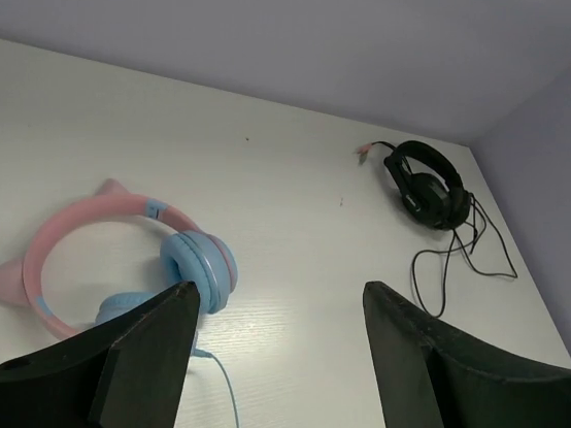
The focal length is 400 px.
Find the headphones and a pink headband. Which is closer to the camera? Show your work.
Headphones: pixel (439, 206), depth: about 66.1 cm
Pink headband: pixel (13, 282), depth: about 36.1 cm
Depths: 36.1 < 66.1
Closer to the camera: pink headband
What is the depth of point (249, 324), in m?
0.462
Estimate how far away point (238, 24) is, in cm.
53.7
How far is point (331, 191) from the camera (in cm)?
63.6
